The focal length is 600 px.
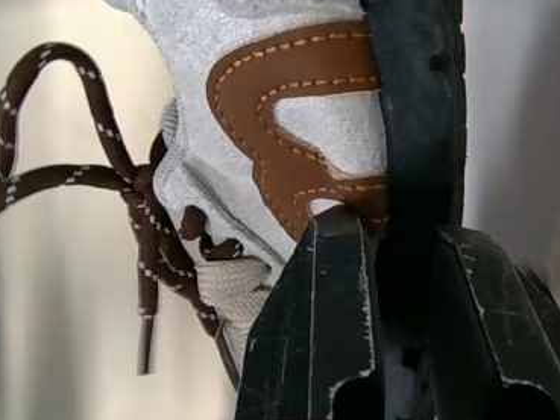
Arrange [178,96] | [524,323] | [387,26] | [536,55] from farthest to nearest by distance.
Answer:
1. [536,55]
2. [178,96]
3. [387,26]
4. [524,323]

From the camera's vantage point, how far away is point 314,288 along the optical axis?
0.075 m

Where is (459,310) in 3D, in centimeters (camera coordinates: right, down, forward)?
(2.2, 1.2, 7.3)

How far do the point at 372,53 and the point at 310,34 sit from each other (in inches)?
0.41

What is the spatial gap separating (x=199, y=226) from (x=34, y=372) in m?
0.310

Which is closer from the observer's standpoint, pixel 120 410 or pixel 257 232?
pixel 257 232

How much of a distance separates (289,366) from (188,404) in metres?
0.259

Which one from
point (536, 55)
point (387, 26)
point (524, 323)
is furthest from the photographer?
point (536, 55)

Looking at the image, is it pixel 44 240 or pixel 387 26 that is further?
pixel 44 240

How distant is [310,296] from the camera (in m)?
0.073

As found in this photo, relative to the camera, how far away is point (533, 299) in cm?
7.2

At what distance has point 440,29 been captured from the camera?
87 mm

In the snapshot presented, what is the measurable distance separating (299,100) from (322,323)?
0.043 metres

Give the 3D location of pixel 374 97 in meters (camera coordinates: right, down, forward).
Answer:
(0.015, -0.018, 0.094)

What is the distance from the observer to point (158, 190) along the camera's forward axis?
4.95 inches

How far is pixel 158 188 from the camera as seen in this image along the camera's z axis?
0.412ft

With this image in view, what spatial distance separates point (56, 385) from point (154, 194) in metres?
0.280

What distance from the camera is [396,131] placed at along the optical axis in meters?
0.091

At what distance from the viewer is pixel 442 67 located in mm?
88

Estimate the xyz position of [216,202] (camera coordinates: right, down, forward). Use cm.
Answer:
(-1.2, -0.2, 11.8)

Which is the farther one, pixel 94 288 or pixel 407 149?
pixel 94 288

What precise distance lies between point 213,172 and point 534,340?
2.67 inches

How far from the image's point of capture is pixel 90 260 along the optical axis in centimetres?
34.7
